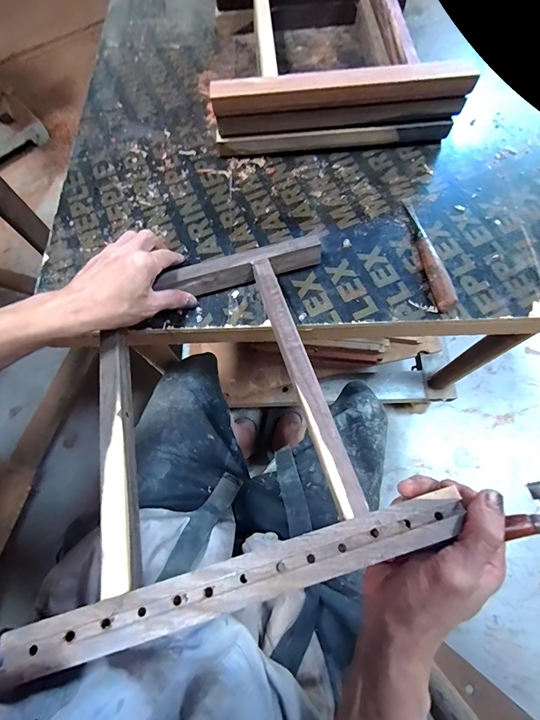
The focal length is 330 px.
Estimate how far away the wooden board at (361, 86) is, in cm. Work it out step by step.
Opposite edges: (209, 100), (479, 76)
Real size ≈ 33.4 cm
Size in the image = √((479 − 209)² + (100 − 76)²) = 271 px
Depth = focal length × real size / size in the image = 330 × 33.4 / 271 = 40.7 cm
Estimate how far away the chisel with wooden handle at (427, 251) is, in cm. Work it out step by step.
Opposite edges: (410, 201), (448, 313)
Real size ≈ 14.6 cm
Size in the image = √((448 − 410)² + (313 − 201)²) = 118 px
Depth = focal length × real size / size in the image = 330 × 14.6 / 118 = 40.8 cm
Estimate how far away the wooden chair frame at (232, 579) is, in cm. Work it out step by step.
Opposite edges: (0, 652), (461, 496)
Real size ≈ 44.7 cm
Size in the image = √((461 − 0)² + (652 − 496)²) = 487 px
Depth = focal length × real size / size in the image = 330 × 44.7 / 487 = 30.3 cm
